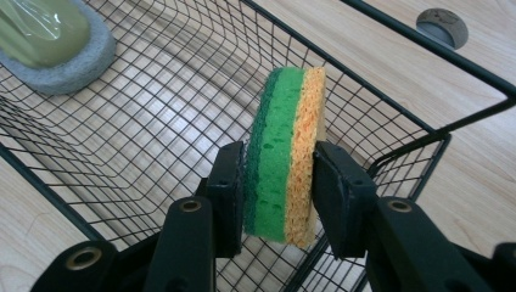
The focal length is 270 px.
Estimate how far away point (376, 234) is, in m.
0.068
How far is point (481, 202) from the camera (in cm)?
20.1
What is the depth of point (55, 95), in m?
0.214
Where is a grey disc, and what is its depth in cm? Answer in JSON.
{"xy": [442, 24], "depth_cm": 26.8}
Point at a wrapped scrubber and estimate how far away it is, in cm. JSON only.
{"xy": [51, 41], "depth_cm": 18.9}
